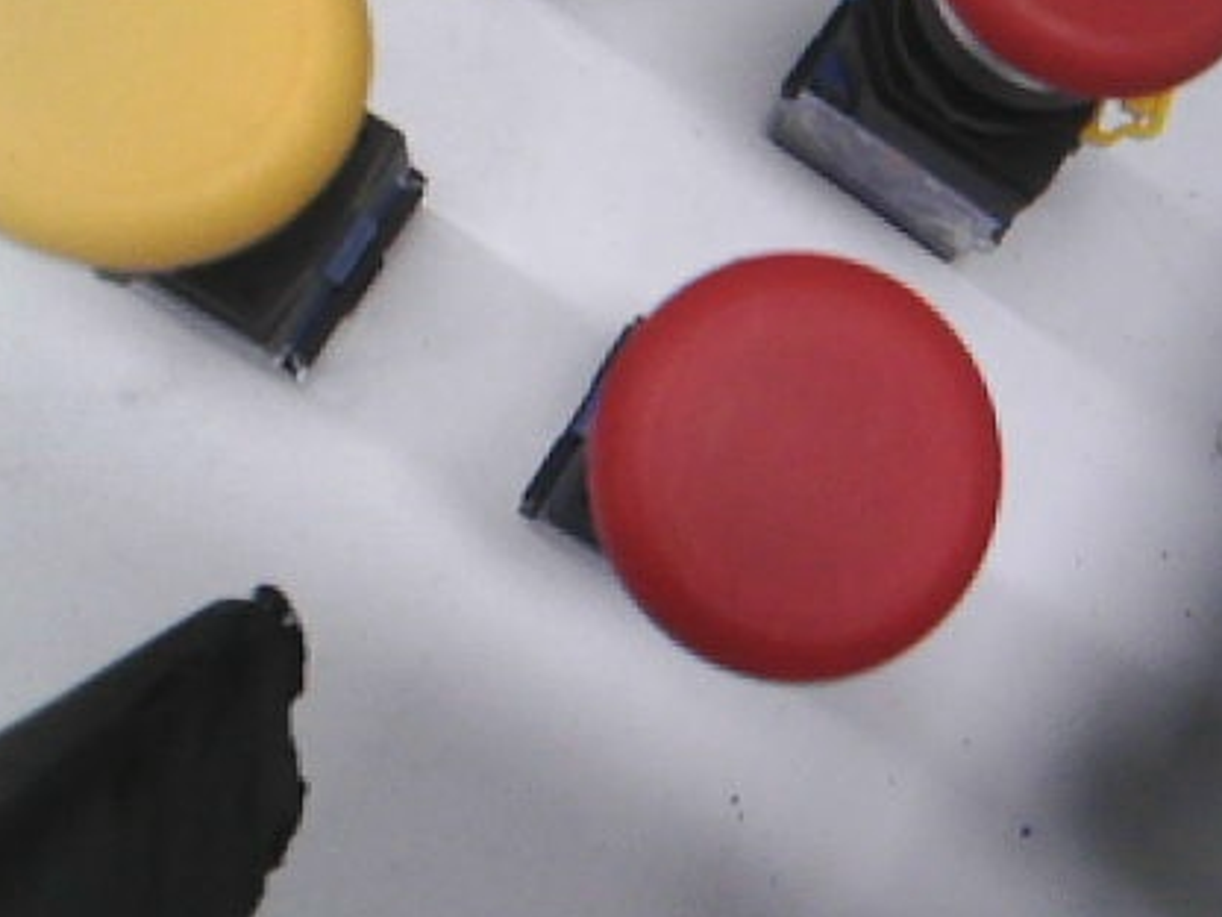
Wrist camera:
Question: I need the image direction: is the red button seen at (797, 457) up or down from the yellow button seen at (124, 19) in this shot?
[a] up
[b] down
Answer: b

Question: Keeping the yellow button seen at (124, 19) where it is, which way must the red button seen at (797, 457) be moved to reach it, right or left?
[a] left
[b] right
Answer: a

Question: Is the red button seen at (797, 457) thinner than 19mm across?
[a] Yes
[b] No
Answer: b

